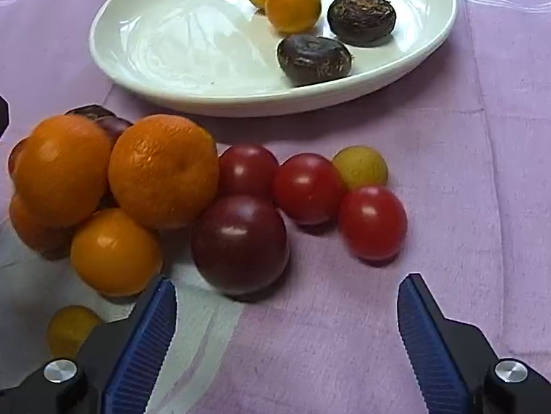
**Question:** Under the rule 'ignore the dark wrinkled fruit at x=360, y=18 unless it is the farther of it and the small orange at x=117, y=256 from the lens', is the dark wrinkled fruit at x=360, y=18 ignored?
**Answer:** no

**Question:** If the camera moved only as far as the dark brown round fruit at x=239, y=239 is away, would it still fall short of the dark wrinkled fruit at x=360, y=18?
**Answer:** yes

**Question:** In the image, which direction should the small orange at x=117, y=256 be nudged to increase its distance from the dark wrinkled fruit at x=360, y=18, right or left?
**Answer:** left

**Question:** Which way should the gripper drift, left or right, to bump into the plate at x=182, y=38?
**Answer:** left

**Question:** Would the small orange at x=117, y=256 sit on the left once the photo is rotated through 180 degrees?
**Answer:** no

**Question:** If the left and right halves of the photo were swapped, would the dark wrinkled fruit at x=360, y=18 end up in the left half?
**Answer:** yes

